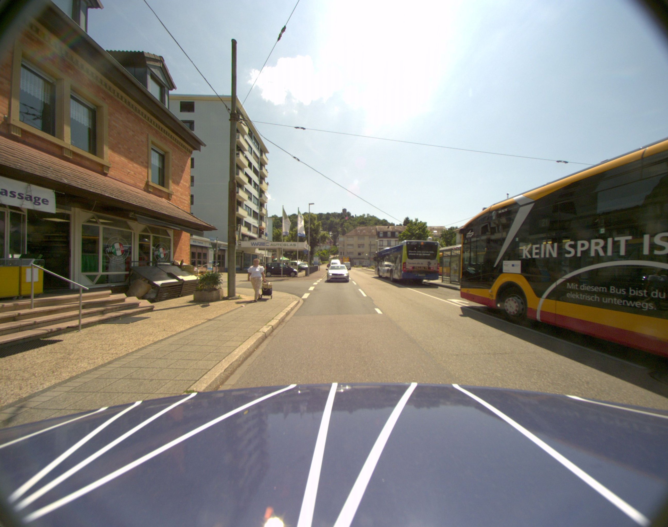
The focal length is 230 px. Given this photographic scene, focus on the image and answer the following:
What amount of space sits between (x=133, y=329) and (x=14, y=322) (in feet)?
5.62

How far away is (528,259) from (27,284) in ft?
34.3

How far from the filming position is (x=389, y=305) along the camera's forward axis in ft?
29.4

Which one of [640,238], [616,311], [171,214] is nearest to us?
[616,311]

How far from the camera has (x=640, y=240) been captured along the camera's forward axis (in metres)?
5.34

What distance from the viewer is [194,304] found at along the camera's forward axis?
847 cm

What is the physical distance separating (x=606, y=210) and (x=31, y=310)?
10.9 meters

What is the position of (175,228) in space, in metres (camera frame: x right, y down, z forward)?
(-6.26, -1.46, 9.21)

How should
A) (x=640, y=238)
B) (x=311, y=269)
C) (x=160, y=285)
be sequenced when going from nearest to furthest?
1. (x=640, y=238)
2. (x=160, y=285)
3. (x=311, y=269)

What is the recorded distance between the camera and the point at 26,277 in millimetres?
5112

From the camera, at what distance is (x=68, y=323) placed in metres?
4.90

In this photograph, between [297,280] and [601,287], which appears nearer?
[601,287]

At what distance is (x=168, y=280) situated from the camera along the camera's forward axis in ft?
30.4

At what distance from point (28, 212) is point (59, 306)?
6.82 feet

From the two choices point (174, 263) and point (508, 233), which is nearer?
point (508, 233)

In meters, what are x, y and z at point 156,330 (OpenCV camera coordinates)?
(-4.17, 1.49, 5.46)

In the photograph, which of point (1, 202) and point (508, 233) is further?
point (508, 233)

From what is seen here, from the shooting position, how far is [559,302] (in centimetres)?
460

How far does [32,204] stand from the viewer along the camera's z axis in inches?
185

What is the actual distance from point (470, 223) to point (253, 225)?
38.6 metres

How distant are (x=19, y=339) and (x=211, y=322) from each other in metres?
3.12

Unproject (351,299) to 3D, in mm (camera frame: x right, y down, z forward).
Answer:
(731, 1505, 10639)

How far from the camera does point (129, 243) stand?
9393 millimetres
